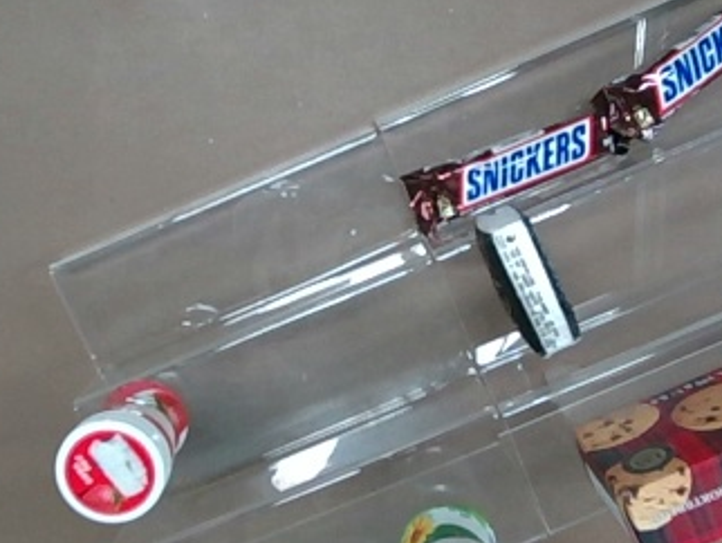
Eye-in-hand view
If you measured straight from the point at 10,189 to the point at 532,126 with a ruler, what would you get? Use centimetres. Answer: 33.1cm
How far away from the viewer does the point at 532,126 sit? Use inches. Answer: 22.0in
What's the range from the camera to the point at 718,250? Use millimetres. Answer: 571mm
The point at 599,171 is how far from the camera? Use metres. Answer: 0.559m
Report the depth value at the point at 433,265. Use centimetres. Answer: 57.0cm
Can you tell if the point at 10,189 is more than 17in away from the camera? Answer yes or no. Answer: Yes
